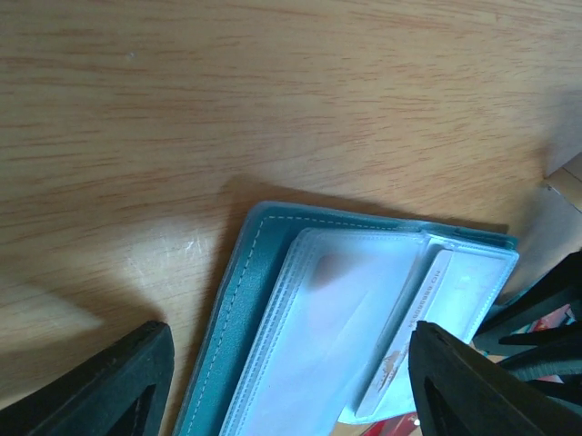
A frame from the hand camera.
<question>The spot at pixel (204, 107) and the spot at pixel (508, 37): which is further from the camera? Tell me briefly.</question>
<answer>Looks like the spot at pixel (508, 37).</answer>
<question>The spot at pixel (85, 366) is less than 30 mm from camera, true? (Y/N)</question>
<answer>N.</answer>
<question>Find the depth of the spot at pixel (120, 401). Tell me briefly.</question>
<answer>Roughly 76 mm.</answer>
